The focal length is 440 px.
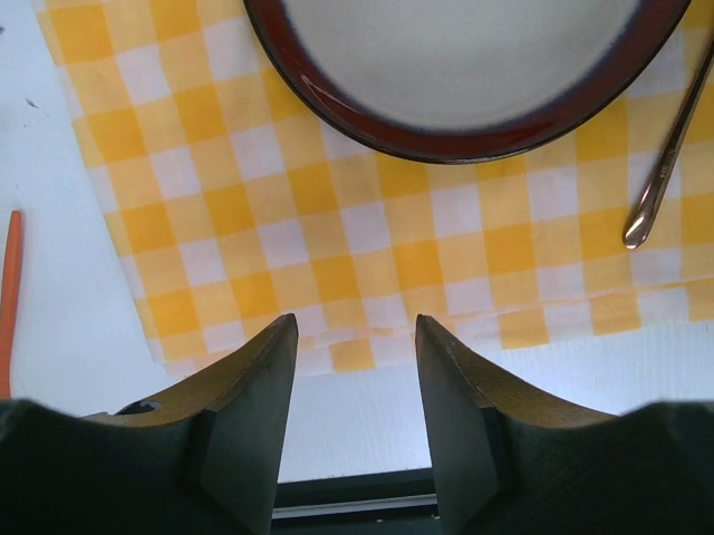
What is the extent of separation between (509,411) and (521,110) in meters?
0.178

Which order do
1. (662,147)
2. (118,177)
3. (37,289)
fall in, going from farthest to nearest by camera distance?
1. (37,289)
2. (118,177)
3. (662,147)

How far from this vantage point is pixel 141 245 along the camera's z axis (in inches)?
9.70

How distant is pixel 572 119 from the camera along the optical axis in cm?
19.7

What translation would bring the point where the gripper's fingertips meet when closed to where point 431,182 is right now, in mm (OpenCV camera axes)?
(38, -65, 77)

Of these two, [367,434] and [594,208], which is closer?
[594,208]

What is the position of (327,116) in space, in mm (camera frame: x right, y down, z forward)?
(-16, -75, 207)

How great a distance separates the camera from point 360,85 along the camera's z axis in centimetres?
21.1

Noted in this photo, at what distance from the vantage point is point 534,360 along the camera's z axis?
25.2 cm

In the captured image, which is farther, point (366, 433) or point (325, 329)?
point (366, 433)

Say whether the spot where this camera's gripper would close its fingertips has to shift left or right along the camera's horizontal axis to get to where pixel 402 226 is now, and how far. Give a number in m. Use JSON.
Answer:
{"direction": "right", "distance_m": 0.024}

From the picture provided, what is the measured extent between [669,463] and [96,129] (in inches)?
10.68

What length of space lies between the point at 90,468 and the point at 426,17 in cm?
21.9

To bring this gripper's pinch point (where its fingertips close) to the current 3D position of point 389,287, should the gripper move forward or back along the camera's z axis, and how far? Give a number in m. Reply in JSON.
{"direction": "forward", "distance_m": 0.094}

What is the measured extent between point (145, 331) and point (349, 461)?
15.3cm

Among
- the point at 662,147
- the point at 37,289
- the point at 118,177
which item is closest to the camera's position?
the point at 662,147

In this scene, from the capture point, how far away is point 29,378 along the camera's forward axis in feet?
0.964

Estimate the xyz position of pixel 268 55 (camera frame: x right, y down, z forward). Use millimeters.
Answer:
(-43, -101, 201)

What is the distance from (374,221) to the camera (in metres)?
0.233

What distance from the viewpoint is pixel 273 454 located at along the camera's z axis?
0.113 meters

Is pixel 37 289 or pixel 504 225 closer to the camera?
pixel 504 225

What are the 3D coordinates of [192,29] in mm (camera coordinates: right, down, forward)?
(-83, -121, 213)

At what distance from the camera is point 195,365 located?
267 millimetres

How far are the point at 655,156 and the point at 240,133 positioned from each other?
20.8 centimetres

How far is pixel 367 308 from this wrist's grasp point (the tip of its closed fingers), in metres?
0.100

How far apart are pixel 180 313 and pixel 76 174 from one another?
0.100 m

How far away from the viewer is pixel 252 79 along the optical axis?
0.715ft
